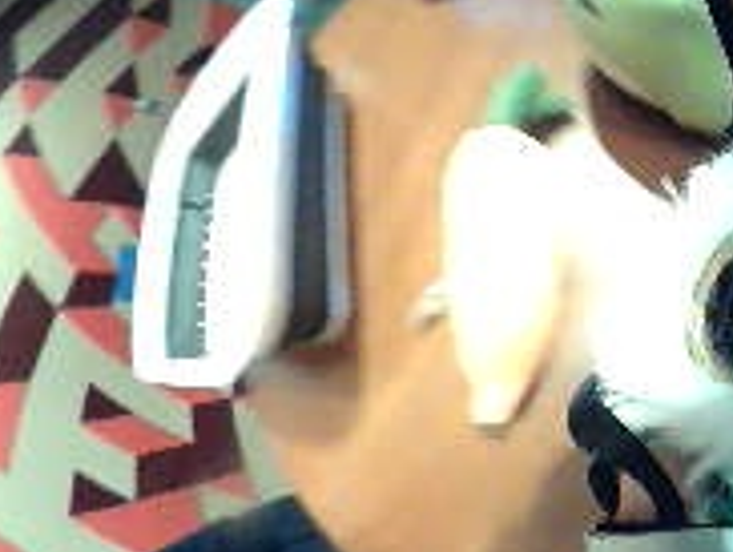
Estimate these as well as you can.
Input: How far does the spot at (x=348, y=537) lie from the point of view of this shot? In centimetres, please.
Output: Roughly 21.5 cm.
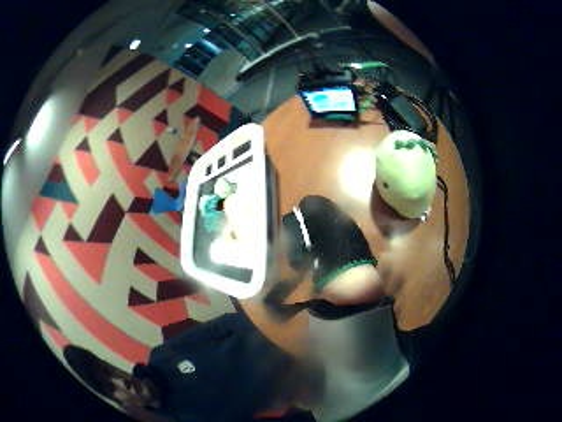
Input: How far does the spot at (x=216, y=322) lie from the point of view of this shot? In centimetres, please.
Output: Roughly 41.1 cm.
